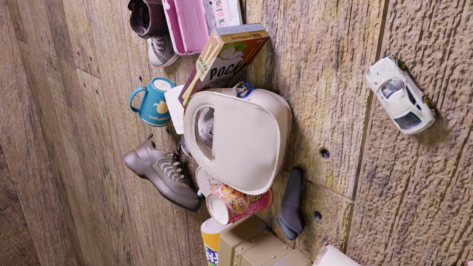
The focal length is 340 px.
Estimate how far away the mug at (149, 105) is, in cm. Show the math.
Edge pixels: (156, 77), (156, 127)
Actual size ≈ 12.3 cm
Size in pixels = 127 - 77 = 50 px
Distance = focal length · actual size / size in pixels = 340 · 12.3 / 50 = 83.6 cm
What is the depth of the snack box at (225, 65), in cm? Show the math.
Edge pixels: (242, 24), (183, 108)
Actual size ≈ 18.5 cm
Size in pixels = √((242 - 183)² + (108 - 24)²) = 103 px
Distance = focal length · actual size / size in pixels = 340 · 18.5 / 103 = 61.1 cm
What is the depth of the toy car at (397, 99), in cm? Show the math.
Edge pixels: (375, 61), (425, 129)
Actual size ≈ 10.5 cm
Size in pixels = √((425 - 375)² + (129 - 61)²) = 84 px
Distance = focal length · actual size / size in pixels = 340 · 10.5 / 84 = 42.5 cm
